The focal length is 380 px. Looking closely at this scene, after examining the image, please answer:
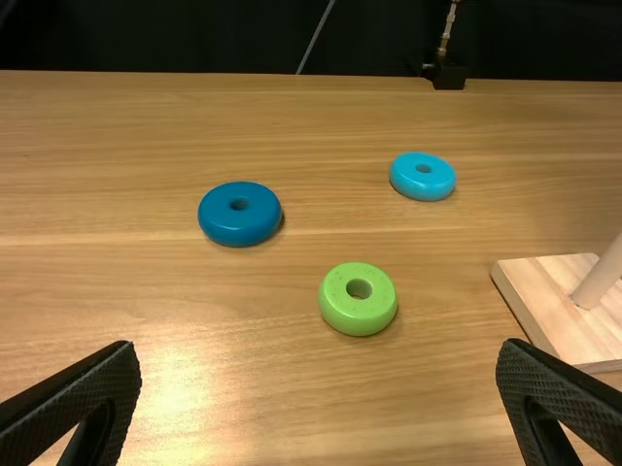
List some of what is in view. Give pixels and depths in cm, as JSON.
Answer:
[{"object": "peg", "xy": [602, 275], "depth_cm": 23.1}]

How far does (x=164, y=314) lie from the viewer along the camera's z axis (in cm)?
24.9

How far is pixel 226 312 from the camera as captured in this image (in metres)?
0.253

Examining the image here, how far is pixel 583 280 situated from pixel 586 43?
0.668m

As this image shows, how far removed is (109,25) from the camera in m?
0.563

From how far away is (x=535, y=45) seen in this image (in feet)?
2.261

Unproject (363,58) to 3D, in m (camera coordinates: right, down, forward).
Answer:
(0.085, -0.294, 0.644)

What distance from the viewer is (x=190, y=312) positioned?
0.824ft

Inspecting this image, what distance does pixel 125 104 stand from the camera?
18.60 inches

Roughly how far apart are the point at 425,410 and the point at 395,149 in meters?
0.287

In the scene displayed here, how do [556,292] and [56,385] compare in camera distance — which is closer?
[56,385]

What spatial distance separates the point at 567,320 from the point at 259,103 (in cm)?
41.2

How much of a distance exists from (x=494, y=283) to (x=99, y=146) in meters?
0.399

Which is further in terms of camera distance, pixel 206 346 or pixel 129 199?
pixel 129 199

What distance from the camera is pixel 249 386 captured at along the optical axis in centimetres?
21.6

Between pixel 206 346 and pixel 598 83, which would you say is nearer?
pixel 206 346

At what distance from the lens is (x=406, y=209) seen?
34.6cm

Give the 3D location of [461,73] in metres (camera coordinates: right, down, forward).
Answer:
(0.216, -0.232, 0.554)
